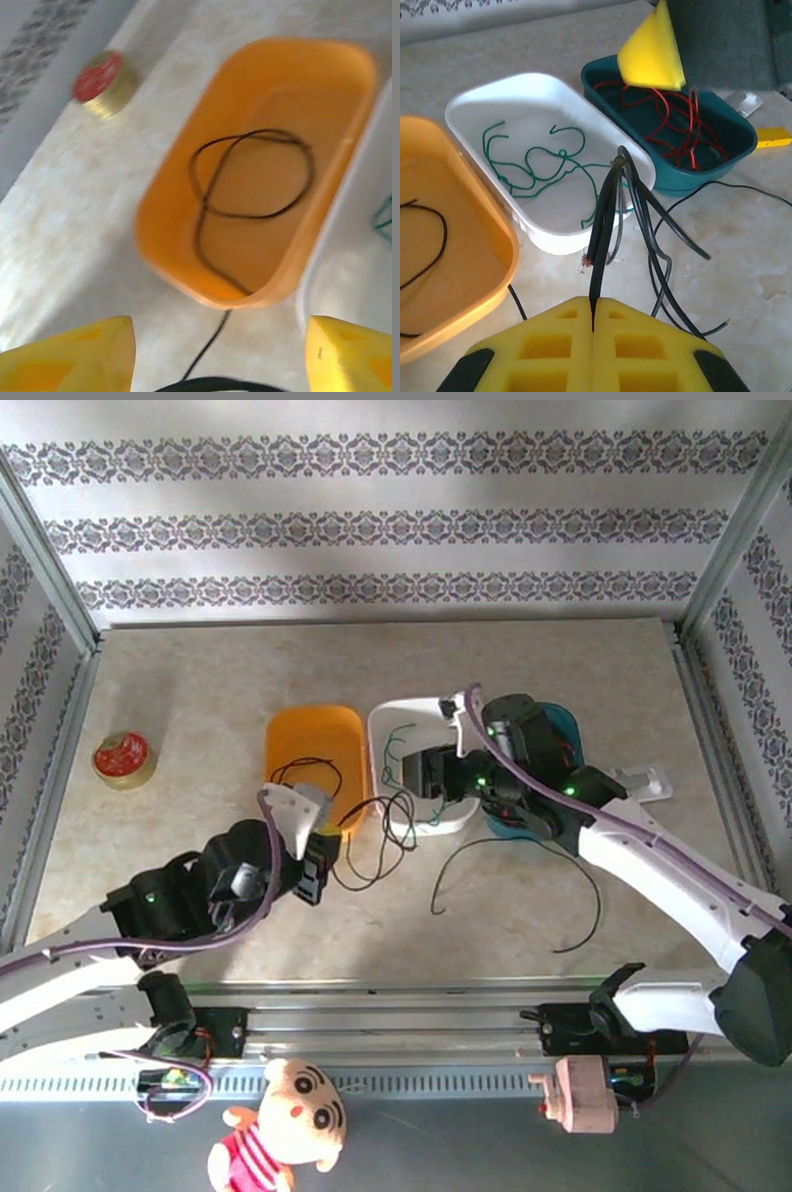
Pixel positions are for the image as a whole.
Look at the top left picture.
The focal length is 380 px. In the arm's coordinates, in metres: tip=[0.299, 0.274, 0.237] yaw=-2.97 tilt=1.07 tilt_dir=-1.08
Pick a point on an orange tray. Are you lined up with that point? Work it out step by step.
Orange tray: at (157, 210)
Going straight down, the gripper lands at: (375, 382)
Gap right in the image ~ -0.161 m
Gap up in the image ~ 0.153 m
Image right, in the arm's axes = (cos(yaw), sin(yaw)) = (cos(-2.97), sin(-2.97)) = (-0.985, -0.171)
Image up, in the arm's axes = (-sin(yaw), cos(yaw)) = (0.171, -0.985)
Move = gap right * image right + gap up * image up = -0.161 * (-0.985, -0.171) + 0.153 * (0.171, -0.985) = (0.185, -0.123) m
Goal = tip + move = (0.299, 0.274) + (0.185, -0.123) = (0.484, 0.151) m
Distance to move = sqrt(0.185**2 + (-0.123)**2) = 0.222 m
Lined up (within 0.02 m)? 0.222 >= 0.02, so no
